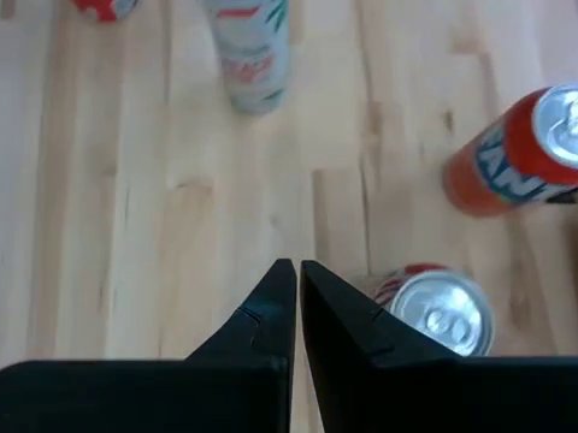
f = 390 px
Is the orange-red Fanta can at 536,143 nearer than 400 mm to the camera or not? Yes or no? Yes.
How far into the scene is the point at 6,89, counting from the camera? Report lengths in millimetres. Approx. 363 mm.
Checking: how far is the point at 335,183 from my camera right now? Report lengths in millimetres. Approx. 351 mm.
